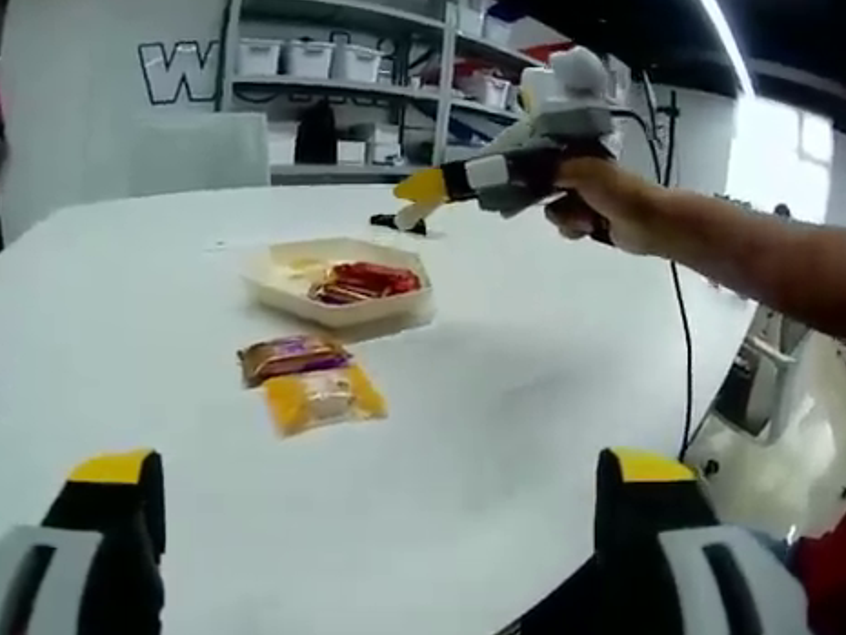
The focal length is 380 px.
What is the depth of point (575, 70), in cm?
22.8
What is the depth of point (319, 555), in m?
0.154
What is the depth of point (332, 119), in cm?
250.8
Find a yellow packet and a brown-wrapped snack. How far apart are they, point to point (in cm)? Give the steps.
Yellow packet: at (315, 399), depth ~ 24.9 cm
Brown-wrapped snack: at (299, 353), depth ~ 29.1 cm
Gap in the image plane ~ 3.1 cm
Depth gap = 29.1 - 24.9 = 4.2 cm
Total distance = sqrt(gap in the image plane**2 + depth gap**2) = sqrt(3.1**2 + 4.2**2) = 5.2 cm
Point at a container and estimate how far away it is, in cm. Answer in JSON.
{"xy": [306, 57], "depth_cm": 197.6}
